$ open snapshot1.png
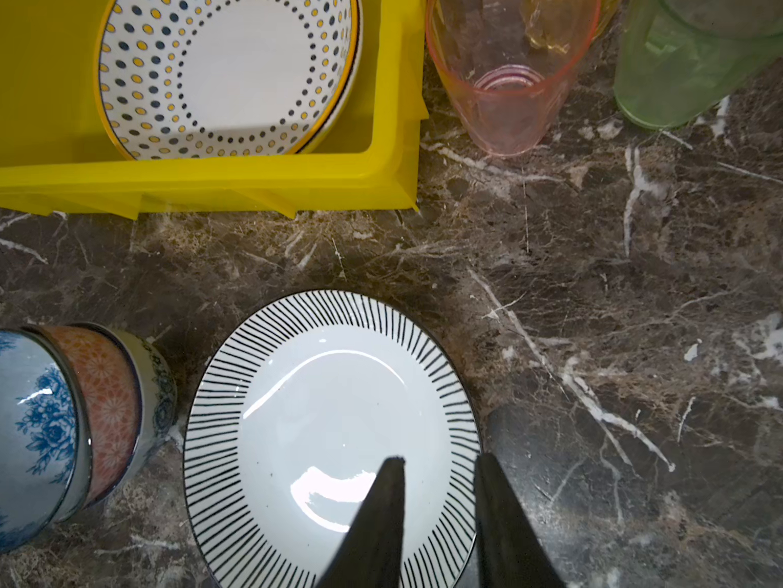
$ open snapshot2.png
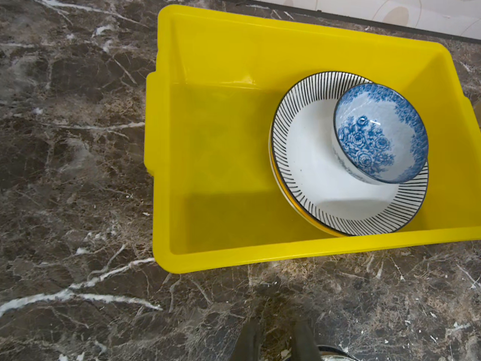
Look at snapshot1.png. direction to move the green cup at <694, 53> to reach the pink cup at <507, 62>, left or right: left
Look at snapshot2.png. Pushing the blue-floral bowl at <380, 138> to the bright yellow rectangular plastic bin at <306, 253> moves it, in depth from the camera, closer
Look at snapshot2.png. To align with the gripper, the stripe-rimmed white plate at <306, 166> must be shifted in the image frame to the left.
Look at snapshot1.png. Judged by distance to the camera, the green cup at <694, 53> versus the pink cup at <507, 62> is closer.
